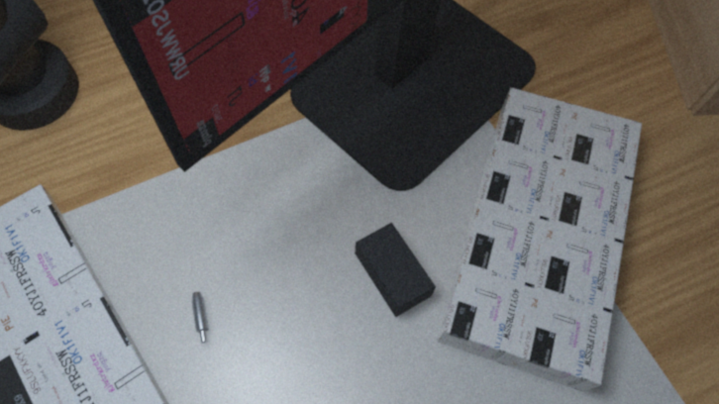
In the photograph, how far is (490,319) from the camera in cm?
46.9

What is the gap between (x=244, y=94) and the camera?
0.384 metres

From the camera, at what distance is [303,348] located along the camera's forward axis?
1.614 ft

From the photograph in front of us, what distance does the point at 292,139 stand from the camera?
1.903 feet

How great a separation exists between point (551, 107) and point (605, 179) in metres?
0.085

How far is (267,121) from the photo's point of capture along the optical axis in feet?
1.931

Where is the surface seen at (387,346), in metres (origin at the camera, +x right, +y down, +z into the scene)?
(0.024, 0.122, 0.495)

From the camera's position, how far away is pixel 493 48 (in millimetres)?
624

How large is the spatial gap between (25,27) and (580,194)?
0.512m

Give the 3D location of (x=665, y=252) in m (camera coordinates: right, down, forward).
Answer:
(0.275, 0.046, 0.541)

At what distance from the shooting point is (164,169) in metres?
0.561

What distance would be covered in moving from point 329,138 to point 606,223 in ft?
0.865

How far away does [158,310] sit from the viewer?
50.1 centimetres

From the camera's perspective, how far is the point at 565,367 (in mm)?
454

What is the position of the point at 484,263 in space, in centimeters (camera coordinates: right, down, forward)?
(10.3, 5.1, 48.9)
